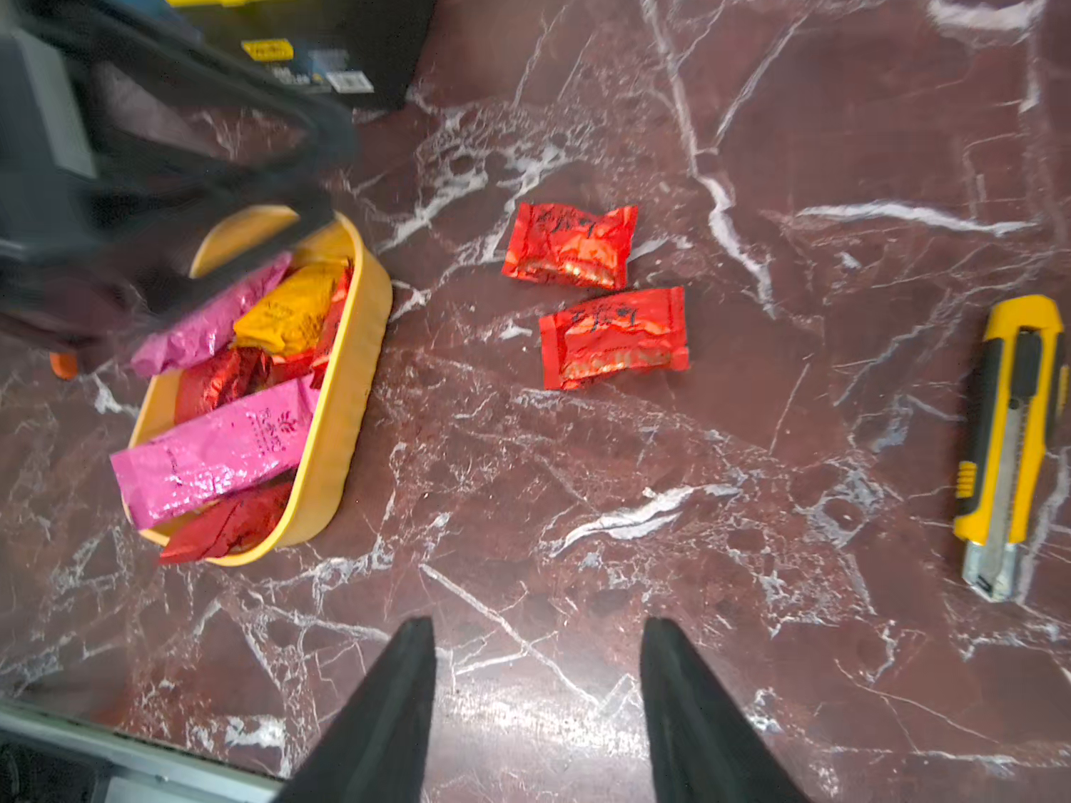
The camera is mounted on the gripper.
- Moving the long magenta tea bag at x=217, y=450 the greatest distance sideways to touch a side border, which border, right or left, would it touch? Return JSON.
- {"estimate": "right"}
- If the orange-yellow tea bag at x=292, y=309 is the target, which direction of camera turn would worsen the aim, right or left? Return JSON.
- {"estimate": "right"}
